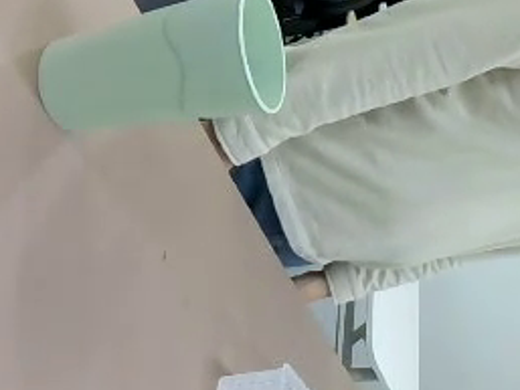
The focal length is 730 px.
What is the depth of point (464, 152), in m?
0.89
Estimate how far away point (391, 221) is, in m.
0.95
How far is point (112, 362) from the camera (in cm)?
54.0
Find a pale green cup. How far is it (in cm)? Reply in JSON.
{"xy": [201, 57], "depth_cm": 43.3}
